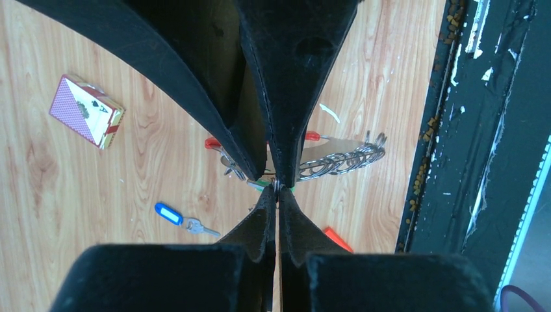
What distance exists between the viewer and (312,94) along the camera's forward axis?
7.1 centimetres

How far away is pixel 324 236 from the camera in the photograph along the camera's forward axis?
0.08m

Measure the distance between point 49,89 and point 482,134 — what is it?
0.59m

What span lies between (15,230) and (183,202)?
0.33 m

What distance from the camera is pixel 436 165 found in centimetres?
34.9

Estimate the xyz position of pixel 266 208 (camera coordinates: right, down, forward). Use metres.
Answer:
(-0.006, 0.019, 0.109)

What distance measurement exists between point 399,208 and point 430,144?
90 millimetres

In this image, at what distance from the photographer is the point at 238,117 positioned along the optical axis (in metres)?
0.09

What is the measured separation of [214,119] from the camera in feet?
0.28

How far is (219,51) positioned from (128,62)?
0.076ft

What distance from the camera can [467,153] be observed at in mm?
339

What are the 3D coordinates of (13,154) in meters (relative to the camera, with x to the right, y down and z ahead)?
(-0.433, -0.007, 0.450)

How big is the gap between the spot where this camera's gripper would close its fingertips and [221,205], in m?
0.28

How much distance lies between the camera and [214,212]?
1.358ft

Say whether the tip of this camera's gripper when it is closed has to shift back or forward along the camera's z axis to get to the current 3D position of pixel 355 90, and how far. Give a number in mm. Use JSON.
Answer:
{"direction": "forward", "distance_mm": 194}

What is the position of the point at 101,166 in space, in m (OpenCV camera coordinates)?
(-0.276, 0.012, 0.428)

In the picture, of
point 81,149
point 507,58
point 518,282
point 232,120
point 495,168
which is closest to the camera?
point 232,120

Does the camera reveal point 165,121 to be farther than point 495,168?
Yes

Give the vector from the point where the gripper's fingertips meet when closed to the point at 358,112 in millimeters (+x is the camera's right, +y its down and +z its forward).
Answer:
(98, -75, 199)

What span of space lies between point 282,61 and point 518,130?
378mm

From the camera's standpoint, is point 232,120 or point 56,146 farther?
point 56,146

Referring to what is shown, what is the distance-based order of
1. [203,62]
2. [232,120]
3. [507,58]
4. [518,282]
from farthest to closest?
[518,282]
[507,58]
[232,120]
[203,62]

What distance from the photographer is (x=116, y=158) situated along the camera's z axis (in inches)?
16.56

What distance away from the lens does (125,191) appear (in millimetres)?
431

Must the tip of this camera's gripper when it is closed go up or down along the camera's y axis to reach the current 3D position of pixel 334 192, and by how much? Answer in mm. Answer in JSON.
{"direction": "down", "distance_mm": 27}

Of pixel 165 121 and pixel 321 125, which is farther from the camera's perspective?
pixel 165 121

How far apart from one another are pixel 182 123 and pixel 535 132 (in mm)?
435
